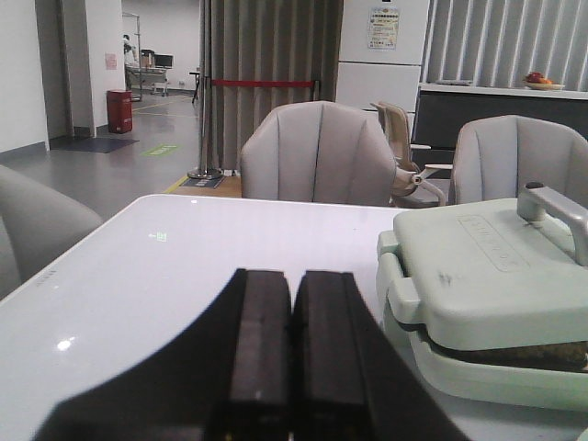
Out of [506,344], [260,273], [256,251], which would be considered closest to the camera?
[260,273]

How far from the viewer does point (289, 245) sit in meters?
0.728

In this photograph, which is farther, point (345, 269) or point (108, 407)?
point (345, 269)

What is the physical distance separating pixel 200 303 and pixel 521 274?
1.137 feet

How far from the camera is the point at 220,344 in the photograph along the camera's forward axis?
8.1cm

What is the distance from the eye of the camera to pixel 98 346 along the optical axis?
453 mm

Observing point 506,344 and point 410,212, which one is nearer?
point 506,344

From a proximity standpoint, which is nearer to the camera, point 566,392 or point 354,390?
point 354,390

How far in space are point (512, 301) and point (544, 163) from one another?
3.407 ft

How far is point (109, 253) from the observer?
2.196 feet

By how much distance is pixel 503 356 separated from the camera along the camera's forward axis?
1.187 feet

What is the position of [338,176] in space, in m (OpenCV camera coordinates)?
(0.128, -0.073, 1.319)

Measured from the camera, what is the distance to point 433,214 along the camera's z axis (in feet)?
1.759

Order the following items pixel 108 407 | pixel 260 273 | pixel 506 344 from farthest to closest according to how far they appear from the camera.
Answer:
pixel 506 344 > pixel 260 273 > pixel 108 407

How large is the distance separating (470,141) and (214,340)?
1.264 meters

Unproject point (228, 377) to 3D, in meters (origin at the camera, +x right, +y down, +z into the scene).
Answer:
(-0.011, 0.029, 0.074)

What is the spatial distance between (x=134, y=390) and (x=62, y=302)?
1.745 ft

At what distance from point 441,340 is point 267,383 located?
31.5 centimetres

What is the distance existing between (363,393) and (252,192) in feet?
4.121

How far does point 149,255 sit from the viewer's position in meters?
0.666

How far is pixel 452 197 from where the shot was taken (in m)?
1.224

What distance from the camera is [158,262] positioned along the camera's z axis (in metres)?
0.647

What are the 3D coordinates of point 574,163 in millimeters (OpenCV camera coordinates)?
(742, -103, 1212)
